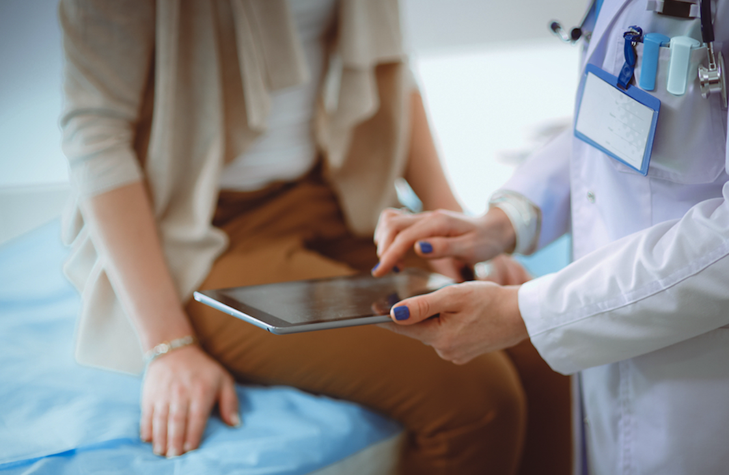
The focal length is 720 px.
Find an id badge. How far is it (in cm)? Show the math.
Location: (617, 118)
Opposite edges: (584, 70), (647, 172)
Size in pixels = √((647 - 584)² + (172 - 70)²) = 120 px
True size ≈ 10.5 cm
Distance = focal length · true size / size in pixels = 720 · 10.5 / 120 = 63.0 cm
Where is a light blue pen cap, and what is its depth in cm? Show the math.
Location: (680, 63)
Opposite edges: (674, 95), (685, 36)
Size in pixels = √((685 - 674)² + (95 - 36)²) = 60 px
True size ≈ 4.7 cm
Distance = focal length · true size / size in pixels = 720 · 4.7 / 60 = 56.4 cm
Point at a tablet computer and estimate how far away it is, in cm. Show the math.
Location: (322, 299)
Opposite edges: (195, 299), (451, 282)
Size in pixels = √((451 - 195)² + (299 - 282)²) = 257 px
True size ≈ 23.4 cm
Distance = focal length · true size / size in pixels = 720 · 23.4 / 257 = 65.6 cm
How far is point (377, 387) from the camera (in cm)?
75.9
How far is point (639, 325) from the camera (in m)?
0.600
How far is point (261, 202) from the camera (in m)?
0.922
